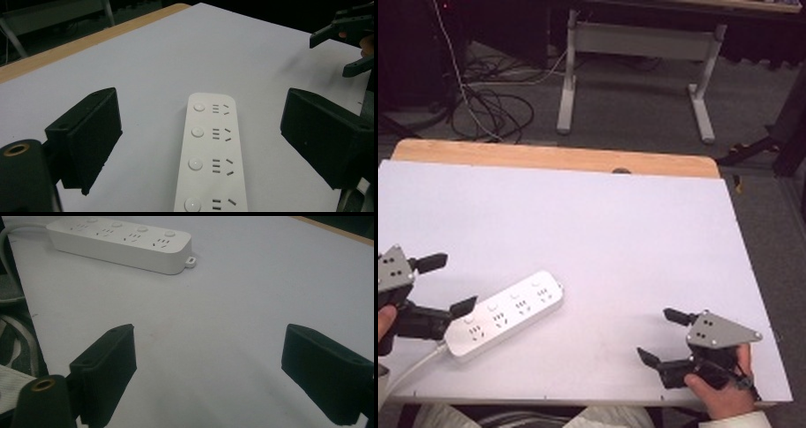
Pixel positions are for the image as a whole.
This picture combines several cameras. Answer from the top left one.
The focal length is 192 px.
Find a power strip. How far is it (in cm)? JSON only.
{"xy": [207, 149], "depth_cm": 21.7}
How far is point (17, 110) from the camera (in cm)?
29.8
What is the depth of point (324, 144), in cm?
7.3
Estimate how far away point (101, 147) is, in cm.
7.9
